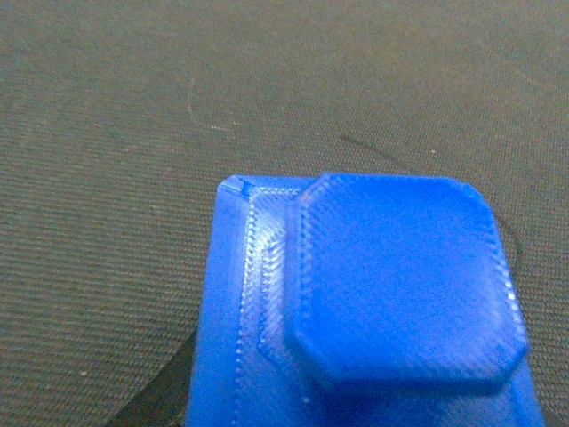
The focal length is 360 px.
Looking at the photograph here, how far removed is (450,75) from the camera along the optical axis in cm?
22.6

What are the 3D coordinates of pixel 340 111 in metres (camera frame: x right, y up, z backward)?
(0.027, 0.061, -0.197)

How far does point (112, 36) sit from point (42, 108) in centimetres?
7.0

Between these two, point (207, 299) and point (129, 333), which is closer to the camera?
point (207, 299)

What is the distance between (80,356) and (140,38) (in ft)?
0.615

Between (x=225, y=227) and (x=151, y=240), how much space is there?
0.272 feet

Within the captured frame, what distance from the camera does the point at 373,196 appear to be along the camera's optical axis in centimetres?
6.4

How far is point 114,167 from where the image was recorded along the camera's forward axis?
0.537ft

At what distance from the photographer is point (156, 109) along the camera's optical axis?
0.186 m

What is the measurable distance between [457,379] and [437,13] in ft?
0.976

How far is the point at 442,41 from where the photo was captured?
249 mm

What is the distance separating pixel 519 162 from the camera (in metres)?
0.187

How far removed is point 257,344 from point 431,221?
0.126ft

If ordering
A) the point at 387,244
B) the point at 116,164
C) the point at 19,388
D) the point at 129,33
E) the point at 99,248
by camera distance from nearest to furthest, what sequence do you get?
the point at 387,244, the point at 19,388, the point at 99,248, the point at 116,164, the point at 129,33

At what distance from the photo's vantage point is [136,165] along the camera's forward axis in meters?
0.165

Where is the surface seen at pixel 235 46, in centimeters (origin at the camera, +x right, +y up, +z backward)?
(-3.6, 11.0, -22.3)

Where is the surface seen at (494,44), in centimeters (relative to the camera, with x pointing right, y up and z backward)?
(14.4, 12.7, -25.4)

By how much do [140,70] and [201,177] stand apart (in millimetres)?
88

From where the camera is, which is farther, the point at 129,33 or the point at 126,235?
the point at 129,33

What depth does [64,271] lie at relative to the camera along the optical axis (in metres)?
0.136

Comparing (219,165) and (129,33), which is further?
(129,33)

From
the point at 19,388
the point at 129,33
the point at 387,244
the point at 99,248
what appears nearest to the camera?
the point at 387,244

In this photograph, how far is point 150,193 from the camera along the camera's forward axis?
0.516 ft
